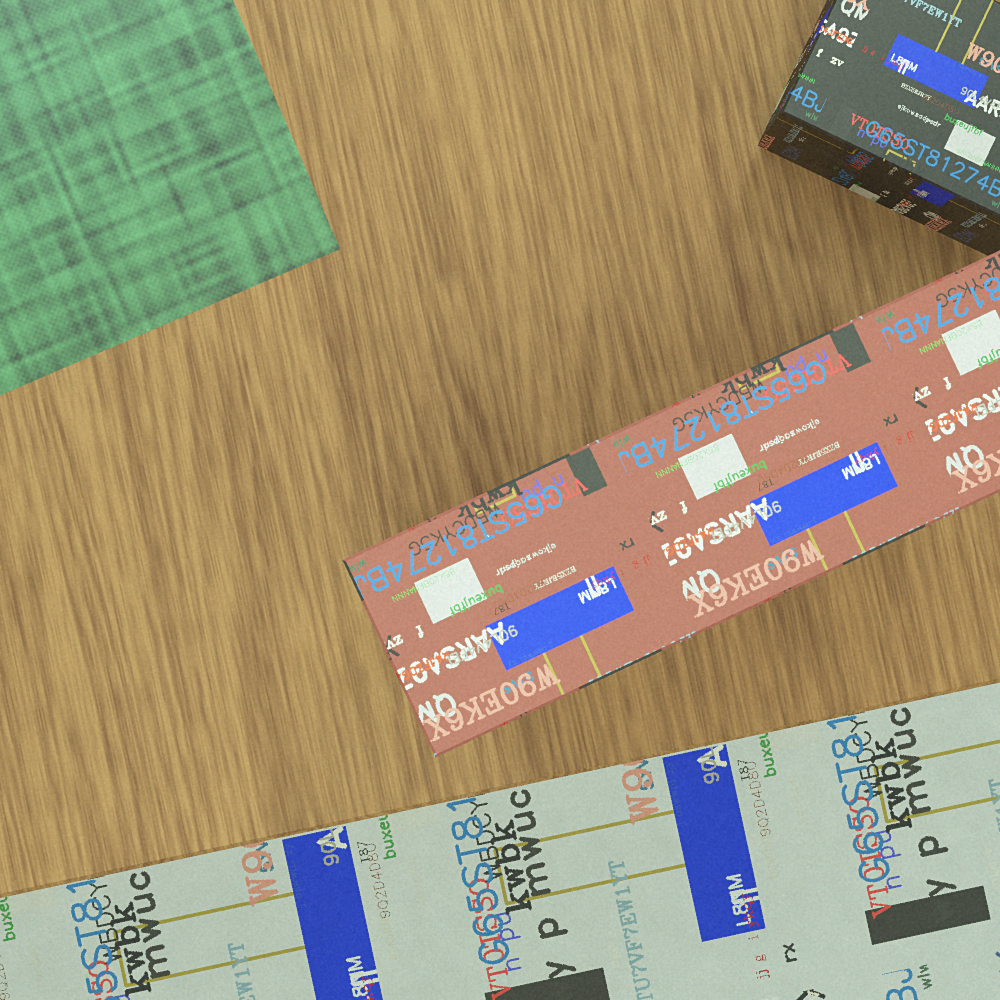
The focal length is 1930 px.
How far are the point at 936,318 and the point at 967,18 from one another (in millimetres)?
241

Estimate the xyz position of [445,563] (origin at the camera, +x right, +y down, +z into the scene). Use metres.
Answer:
(-0.014, 0.017, 0.505)

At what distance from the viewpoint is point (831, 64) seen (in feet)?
2.30

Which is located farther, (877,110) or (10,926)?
(10,926)

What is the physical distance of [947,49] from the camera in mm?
702

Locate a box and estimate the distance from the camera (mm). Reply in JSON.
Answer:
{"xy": [693, 512], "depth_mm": 505}

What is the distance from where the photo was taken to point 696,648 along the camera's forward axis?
30.15 inches

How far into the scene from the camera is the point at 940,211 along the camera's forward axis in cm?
73.4

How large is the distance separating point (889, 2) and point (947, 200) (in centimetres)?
7.5

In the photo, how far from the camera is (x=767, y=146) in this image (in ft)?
2.49

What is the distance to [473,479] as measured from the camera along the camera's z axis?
0.77 meters

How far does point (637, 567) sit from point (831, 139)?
26.5cm

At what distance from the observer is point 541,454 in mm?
766

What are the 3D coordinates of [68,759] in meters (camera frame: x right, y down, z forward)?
(-0.171, 0.103, 0.765)

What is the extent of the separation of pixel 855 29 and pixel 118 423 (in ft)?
1.05

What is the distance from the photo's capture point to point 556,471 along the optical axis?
50.5 cm

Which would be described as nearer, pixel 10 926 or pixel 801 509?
pixel 801 509
